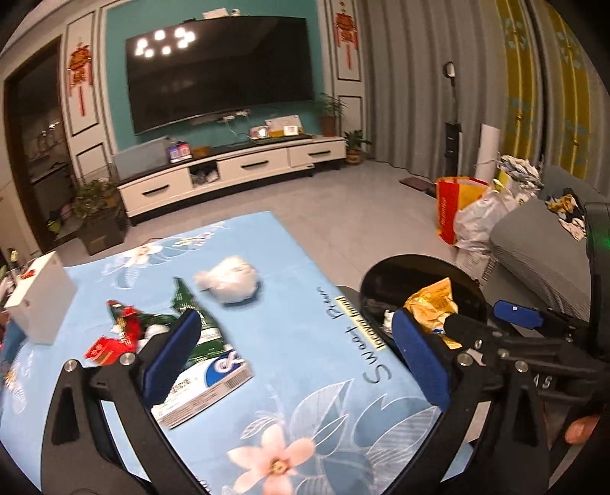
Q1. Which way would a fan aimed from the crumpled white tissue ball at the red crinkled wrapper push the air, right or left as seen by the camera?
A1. Left.

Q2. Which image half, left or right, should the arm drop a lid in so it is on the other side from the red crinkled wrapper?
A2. Right.

